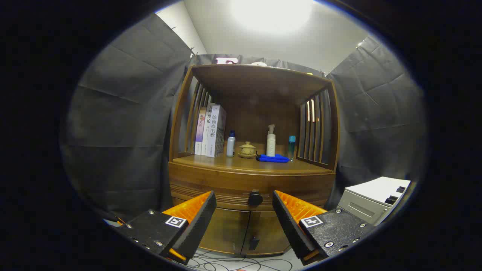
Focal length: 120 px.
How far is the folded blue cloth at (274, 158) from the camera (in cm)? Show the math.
Physical size ~ 14.5 cm
Endpoints: (256, 157), (289, 159)
Apparent size = sqrt((289 - 256)**2 + (159 - 157)**2) = 33 px
Depth = focal length * physical size / apparent size = 120 * 14.5 / 33 = 52.7 cm
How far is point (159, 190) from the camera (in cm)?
78.5
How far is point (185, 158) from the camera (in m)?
0.40
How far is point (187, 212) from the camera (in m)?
0.09
